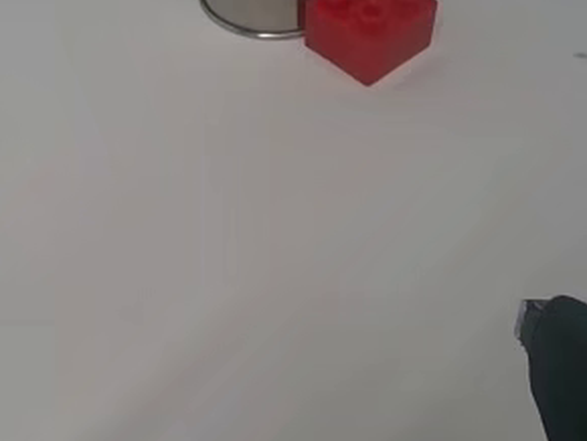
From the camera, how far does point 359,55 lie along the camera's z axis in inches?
10.75

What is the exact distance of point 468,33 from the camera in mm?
291

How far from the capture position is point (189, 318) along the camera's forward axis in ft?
0.72

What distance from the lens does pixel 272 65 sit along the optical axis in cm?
28.4

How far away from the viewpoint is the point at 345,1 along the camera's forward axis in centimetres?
27.6

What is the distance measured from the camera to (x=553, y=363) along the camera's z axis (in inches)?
3.79

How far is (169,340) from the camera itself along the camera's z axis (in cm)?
21.7

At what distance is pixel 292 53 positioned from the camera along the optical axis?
0.29m

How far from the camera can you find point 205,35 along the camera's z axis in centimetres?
29.5
